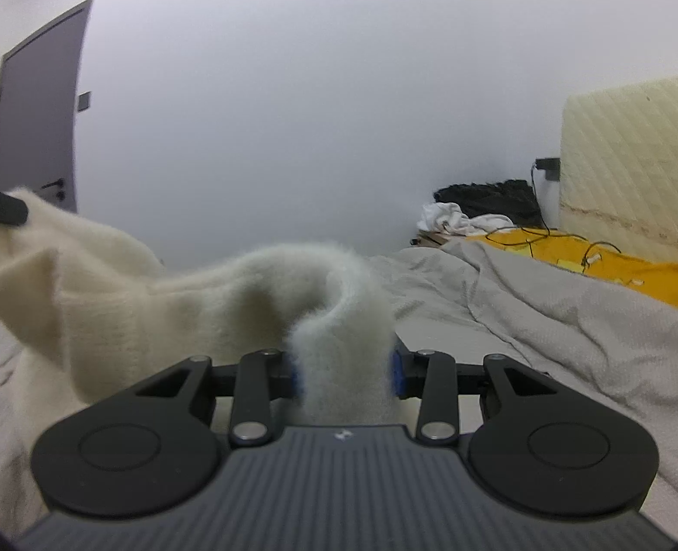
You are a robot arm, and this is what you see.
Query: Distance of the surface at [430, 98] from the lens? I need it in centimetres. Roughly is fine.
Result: Looks like 120 cm.
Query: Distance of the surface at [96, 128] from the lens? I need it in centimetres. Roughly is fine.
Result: Looks like 106 cm.
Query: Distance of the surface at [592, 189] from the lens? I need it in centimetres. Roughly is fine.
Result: Looks like 67 cm.
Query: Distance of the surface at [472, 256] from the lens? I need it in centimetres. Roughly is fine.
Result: Looks like 65 cm.
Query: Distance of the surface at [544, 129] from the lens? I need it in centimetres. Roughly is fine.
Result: Looks like 103 cm.
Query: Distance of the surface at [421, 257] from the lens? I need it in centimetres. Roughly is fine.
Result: Looks like 75 cm.
